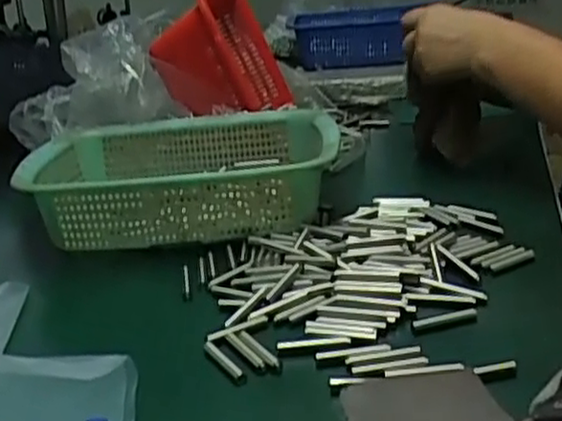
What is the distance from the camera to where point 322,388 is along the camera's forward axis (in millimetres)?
457

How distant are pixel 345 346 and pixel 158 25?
0.747 metres

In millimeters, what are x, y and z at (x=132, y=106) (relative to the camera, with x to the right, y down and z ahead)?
(-210, -147, 1031)

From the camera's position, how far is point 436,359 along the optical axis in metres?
0.454

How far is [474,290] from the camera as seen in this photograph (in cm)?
55.2

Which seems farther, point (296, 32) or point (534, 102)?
point (296, 32)

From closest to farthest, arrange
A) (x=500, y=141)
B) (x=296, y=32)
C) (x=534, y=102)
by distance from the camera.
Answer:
(x=534, y=102), (x=500, y=141), (x=296, y=32)

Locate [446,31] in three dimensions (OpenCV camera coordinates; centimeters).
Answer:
(17.0, -18.5, 76.5)

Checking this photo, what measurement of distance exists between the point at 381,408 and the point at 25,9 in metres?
1.248

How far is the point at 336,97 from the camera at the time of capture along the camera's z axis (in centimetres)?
128.3

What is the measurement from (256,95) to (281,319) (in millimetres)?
686

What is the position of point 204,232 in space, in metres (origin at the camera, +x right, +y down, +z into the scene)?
(-0.069, 0.019, 0.656)

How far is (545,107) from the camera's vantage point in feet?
2.633

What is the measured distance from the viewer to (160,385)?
45.6 cm

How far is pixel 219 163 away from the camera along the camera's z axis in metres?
0.855

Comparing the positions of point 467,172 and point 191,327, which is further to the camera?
point 467,172

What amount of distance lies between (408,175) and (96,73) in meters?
0.396

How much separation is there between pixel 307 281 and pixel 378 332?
0.259 feet

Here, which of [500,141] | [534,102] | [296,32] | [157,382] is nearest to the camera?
[157,382]

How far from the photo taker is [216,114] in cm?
83.7

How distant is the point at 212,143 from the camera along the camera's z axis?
2.742ft

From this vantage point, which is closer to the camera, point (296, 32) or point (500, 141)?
point (500, 141)

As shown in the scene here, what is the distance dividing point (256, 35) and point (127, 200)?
533 mm
